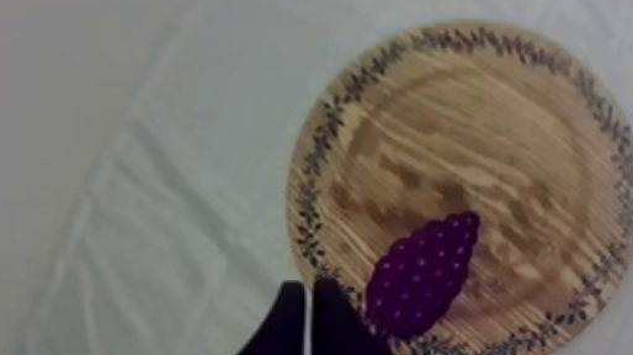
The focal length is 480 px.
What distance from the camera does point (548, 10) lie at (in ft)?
1.427

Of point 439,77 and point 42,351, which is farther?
point 42,351

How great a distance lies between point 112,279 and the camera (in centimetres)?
54.7

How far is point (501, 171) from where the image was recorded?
41.4cm

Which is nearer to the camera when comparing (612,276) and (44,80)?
(612,276)

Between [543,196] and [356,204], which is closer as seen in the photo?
[543,196]

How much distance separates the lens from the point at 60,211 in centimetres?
54.2

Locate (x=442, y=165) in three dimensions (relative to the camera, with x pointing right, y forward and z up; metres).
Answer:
(0.118, 0.436, 0.011)

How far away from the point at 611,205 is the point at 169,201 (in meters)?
0.470

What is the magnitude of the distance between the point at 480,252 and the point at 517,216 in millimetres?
46

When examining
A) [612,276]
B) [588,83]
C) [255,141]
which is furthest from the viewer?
[255,141]

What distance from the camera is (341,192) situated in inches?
18.27

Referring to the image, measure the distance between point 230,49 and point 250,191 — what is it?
0.611ft

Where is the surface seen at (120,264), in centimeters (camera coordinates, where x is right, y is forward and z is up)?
(-24.2, 54.7, -10.7)

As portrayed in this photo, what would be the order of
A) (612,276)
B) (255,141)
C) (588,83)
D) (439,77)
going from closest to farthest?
(612,276)
(588,83)
(439,77)
(255,141)

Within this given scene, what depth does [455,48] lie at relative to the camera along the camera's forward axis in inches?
18.22

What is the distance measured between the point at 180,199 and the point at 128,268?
111 mm

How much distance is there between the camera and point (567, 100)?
0.406m

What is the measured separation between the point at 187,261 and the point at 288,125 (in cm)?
18.8

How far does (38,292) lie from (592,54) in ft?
2.353

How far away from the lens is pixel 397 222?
438 mm

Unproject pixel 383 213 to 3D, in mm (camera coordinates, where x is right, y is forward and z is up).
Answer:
(63, 445, -34)

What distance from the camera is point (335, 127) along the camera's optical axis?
48.5 centimetres
